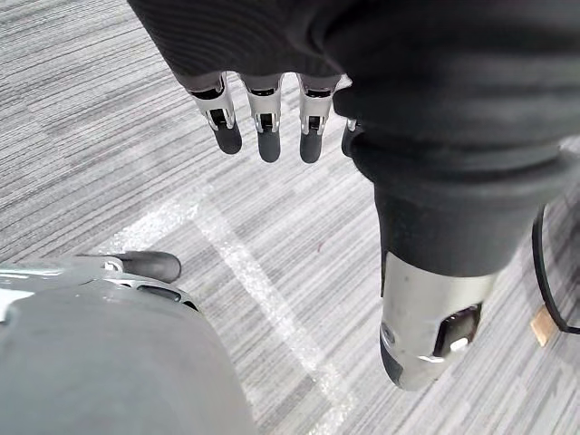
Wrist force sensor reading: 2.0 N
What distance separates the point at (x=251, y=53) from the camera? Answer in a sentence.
The point at (x=251, y=53) appears at a camera distance of 79 mm.
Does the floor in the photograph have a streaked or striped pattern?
Yes, it does.
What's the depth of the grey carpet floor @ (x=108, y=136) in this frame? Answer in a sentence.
The grey carpet floor @ (x=108, y=136) lies at roughly 515 mm from the camera.
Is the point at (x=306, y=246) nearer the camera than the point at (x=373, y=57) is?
No
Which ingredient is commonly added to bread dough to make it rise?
Yeast
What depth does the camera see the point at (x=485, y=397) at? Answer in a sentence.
From the look of it, the point at (x=485, y=397) is 789 mm from the camera.
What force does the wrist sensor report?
2.0 N
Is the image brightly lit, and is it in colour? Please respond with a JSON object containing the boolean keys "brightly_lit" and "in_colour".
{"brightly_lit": true, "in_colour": true}
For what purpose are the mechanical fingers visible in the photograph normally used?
They are normally used to grasp and manipulate objects.
